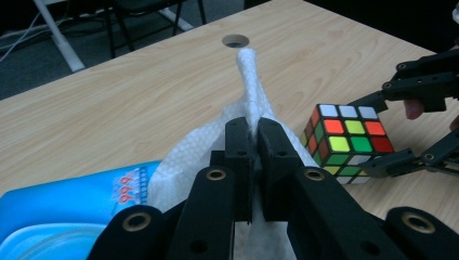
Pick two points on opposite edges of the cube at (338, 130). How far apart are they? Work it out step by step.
Actual size ~ 6.2 cm
Edges: (315, 110), (370, 158)
Size in the image = sqrt((370 - 315)**2 + (158 - 110)**2) = 73 px
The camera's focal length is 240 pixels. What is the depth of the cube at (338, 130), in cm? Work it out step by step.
Depth = focal length * actual size / size in the image = 240 * 6.2 / 73 = 20.4 cm
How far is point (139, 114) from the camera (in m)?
0.305
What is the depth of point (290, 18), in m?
0.486
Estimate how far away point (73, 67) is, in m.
1.301
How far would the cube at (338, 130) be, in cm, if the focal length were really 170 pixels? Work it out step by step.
Depth = focal length * actual size / size in the image = 170 * 6.2 / 73 = 14.4 cm
